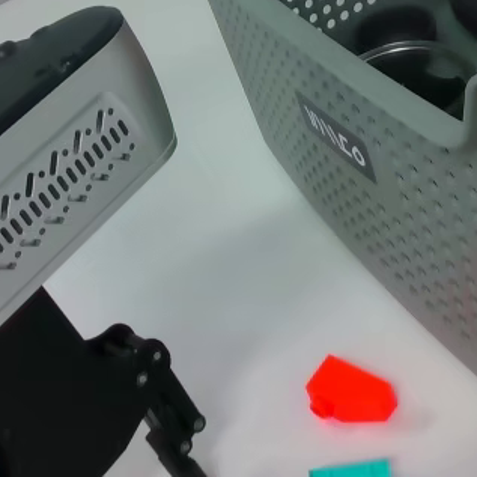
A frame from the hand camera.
How long is the small red block at [345, 393] in reality, in inches? Approx. 1.3 inches
How much jaw opening does the small red block at [345, 393] require, in inches? Approx. 0.9 inches
Estimate depth: the small red block at [345, 393]. Give it in inches. Approx. 14.9 inches
